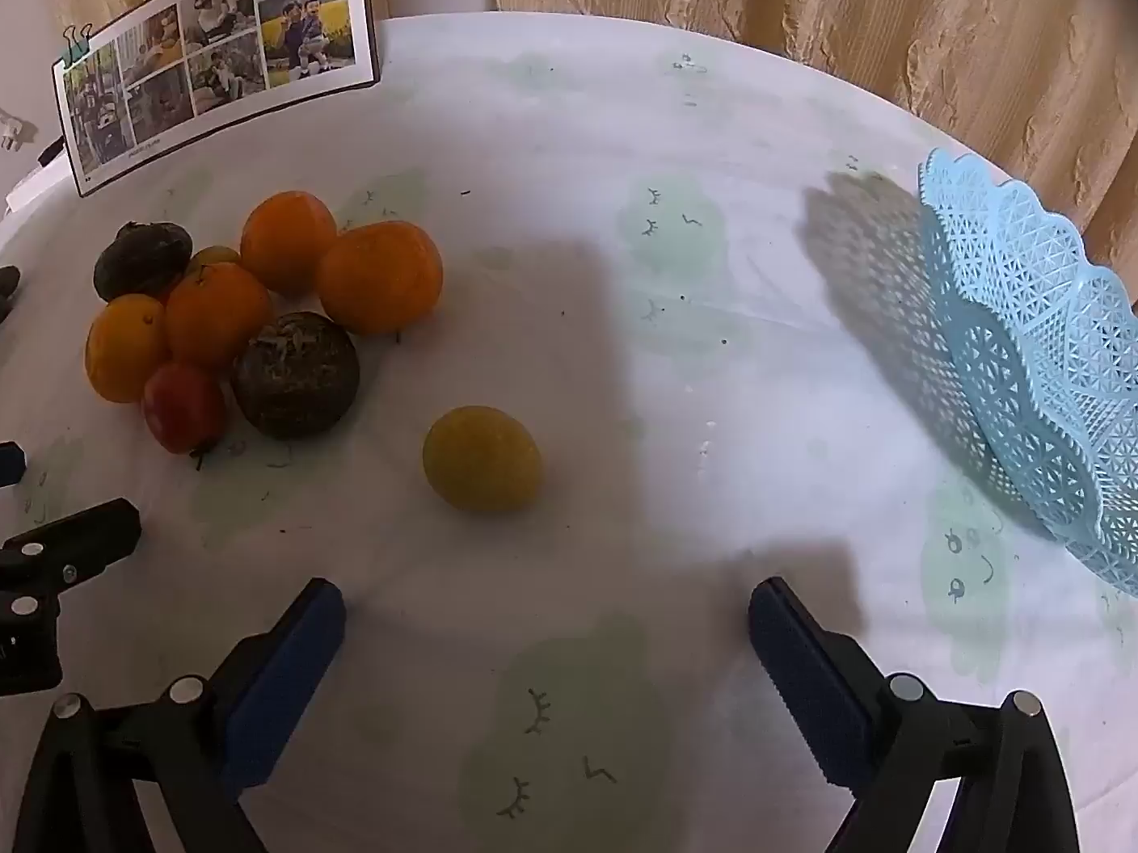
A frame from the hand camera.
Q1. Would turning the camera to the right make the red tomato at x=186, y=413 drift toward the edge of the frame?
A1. yes

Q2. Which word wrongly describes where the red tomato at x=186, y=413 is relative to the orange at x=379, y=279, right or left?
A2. right

